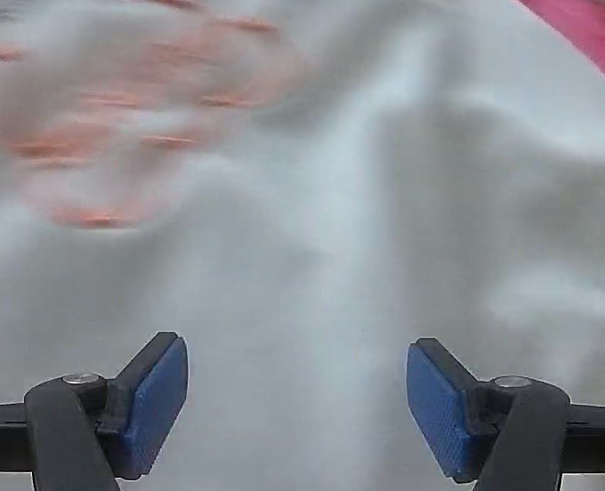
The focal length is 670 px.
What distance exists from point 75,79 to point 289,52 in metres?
0.106

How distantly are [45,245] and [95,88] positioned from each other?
0.216 feet

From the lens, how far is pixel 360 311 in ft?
0.845

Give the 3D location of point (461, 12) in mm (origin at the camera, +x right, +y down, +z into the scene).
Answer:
(93, -135, 367)

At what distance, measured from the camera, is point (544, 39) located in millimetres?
368

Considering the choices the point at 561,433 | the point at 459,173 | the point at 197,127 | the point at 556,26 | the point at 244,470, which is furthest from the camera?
the point at 556,26

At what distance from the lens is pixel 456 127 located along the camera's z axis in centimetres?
32.0

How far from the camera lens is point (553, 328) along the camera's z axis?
283 millimetres

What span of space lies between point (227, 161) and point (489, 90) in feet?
0.520

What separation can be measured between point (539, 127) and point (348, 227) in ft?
0.420

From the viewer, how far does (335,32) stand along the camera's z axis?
0.324m

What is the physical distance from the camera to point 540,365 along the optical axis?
10.76 inches

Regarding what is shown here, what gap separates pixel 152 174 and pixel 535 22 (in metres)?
0.257

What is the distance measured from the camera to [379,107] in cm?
31.2

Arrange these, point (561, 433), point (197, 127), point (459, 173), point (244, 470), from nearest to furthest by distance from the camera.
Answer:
point (561, 433) < point (244, 470) < point (197, 127) < point (459, 173)

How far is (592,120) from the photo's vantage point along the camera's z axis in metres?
0.335

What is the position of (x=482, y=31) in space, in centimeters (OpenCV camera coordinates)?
(10.5, -12.3, 36.5)

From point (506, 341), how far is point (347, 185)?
0.312 ft

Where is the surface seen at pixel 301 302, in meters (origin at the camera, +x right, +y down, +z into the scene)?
(-0.001, 0.022, 0.253)

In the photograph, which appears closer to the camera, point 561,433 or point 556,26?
point 561,433

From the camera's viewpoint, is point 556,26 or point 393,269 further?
point 556,26

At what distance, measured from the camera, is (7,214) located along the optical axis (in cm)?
22.2
